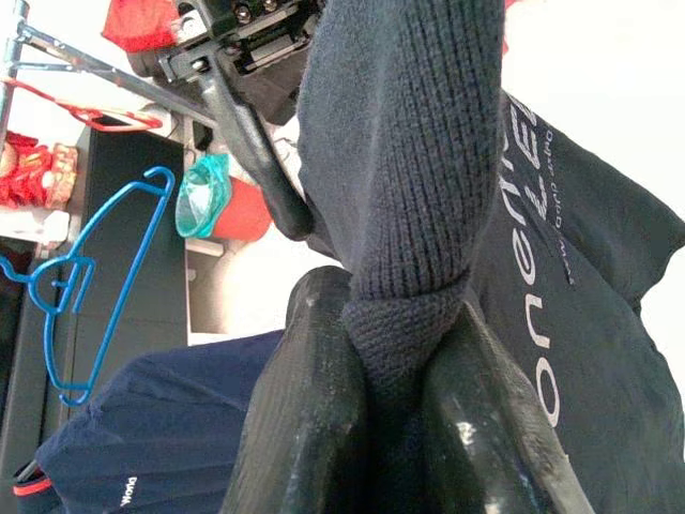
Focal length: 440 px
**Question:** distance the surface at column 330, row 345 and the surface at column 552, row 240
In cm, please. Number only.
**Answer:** 26.8

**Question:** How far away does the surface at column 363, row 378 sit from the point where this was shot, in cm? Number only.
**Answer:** 6.0

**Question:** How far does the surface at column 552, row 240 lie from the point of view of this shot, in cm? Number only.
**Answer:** 28.8

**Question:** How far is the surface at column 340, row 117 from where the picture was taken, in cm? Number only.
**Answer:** 9.6

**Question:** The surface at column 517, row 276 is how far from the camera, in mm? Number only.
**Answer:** 225

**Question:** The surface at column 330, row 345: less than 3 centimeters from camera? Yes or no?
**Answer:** no

